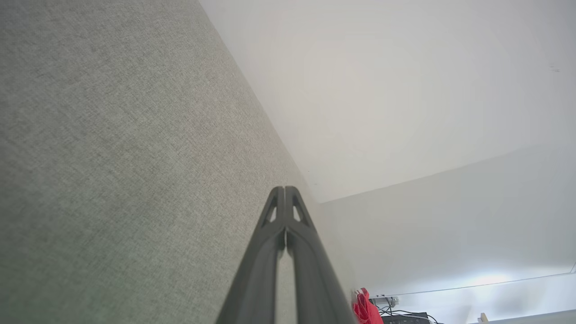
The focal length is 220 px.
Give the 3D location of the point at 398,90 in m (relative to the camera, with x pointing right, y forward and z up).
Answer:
(0.286, 0.561, 0.165)

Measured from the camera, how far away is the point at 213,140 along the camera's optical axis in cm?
23.0

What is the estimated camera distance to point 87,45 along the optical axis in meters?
0.145

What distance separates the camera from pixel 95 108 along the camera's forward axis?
137mm

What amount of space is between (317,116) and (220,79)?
1.318 ft

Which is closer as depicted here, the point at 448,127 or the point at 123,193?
the point at 123,193

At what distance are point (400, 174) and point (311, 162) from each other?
0.980 feet

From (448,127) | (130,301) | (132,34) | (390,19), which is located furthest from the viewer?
(448,127)

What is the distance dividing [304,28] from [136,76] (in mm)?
440

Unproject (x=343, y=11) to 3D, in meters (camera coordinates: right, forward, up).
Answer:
(0.124, 0.481, 0.316)

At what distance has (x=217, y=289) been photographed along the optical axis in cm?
18.0

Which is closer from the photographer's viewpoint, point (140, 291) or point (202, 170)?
point (140, 291)

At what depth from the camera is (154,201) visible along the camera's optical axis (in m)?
0.154

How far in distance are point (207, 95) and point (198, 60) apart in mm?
47

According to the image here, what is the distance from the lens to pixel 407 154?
0.678m

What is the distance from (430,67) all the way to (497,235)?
0.774 meters

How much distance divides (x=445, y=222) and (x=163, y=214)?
983 mm

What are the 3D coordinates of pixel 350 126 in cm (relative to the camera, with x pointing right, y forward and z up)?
(18.8, 65.0, 8.3)

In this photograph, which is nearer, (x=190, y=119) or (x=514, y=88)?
(x=190, y=119)

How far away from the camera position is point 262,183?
289mm

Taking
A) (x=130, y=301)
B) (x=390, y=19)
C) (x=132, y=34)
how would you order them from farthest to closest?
(x=390, y=19)
(x=132, y=34)
(x=130, y=301)

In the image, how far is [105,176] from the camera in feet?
0.431

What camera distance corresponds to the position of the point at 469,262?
939 millimetres
